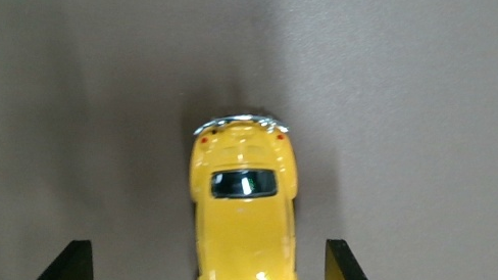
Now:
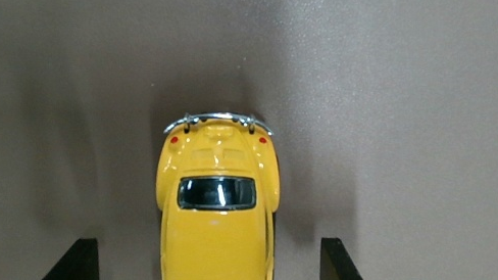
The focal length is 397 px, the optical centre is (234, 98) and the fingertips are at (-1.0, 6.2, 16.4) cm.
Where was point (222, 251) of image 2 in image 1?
[250, 230]
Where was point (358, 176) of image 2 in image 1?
[366, 165]
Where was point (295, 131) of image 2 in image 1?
[308, 127]
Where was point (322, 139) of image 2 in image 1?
[332, 134]
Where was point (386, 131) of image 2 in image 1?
[388, 124]
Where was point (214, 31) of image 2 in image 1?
[219, 34]
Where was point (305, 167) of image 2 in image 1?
[318, 158]
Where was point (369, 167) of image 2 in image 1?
[375, 156]
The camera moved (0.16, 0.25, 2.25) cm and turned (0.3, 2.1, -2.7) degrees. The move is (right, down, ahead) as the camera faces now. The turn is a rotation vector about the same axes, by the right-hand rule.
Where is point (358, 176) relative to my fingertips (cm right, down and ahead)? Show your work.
Same point in image 1: (366, 165)
Lens distortion: small, but the shift is too small to rely on once the turn is undone
Depth by eye ≈ 15.8 cm
Right of the camera = (x - centre x) × depth / focal length = (358 - 234) × 15.8 / 397 = 4.9 cm
Down from the camera = (y - centre y) × depth / focal length = (176 - 98) × 15.8 / 397 = 3.1 cm
From the fingertips = (right, down, depth) - fingertips = (4.9, 3.1, 15.8) - (-1.0, 6.2, 16.4) = (5.9, -3.1, -0.6) cm
Is that point where the fingertips would close? no
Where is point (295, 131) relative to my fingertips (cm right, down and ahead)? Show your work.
Same point in image 1: (308, 127)
Lens distortion: small
With the camera's turn undone = (308, 127) rotated by (-0.3, -2.1, 2.7) degrees = (292, 132)
Shift in x = 292 - 295 = -3 px, too small to triangulate
Depth by eye ≈ 15.5 cm
Right of the camera = (x - centre x) × depth / focal length = (295 - 234) × 15.5 / 397 = 2.4 cm
Down from the camera = (y - centre y) × depth / focal length = (131 - 98) × 15.5 / 397 = 1.3 cm
From the fingertips = (right, down, depth) - fingertips = (2.4, 1.3, 15.5) - (-1.0, 6.2, 16.4) = (3.4, -4.9, -0.9) cm
Is that point where the fingertips would close? no
